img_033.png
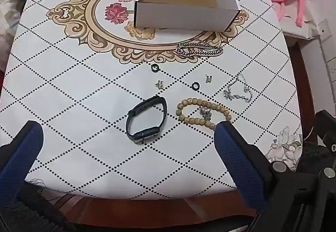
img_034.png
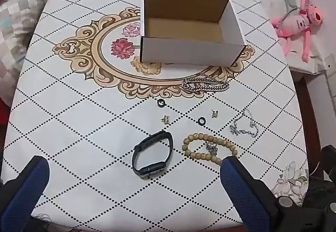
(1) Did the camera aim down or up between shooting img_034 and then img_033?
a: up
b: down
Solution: b: down
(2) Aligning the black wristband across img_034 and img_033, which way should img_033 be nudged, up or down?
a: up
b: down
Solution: b: down
